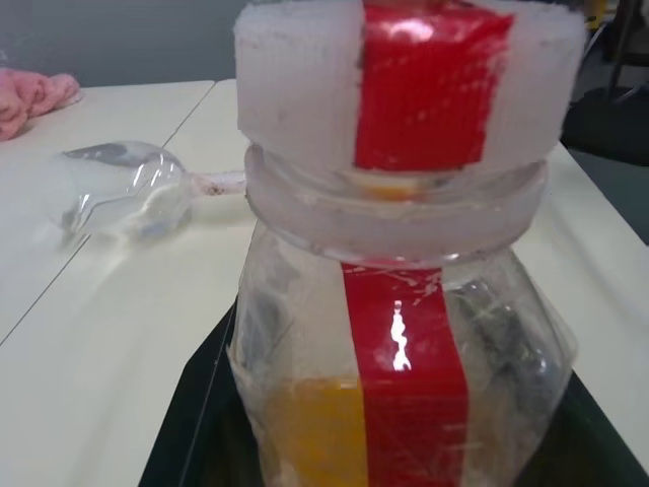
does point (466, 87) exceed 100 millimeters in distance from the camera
No.

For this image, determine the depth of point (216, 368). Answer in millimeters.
65

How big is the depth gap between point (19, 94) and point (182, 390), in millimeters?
456

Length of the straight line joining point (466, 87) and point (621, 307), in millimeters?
214

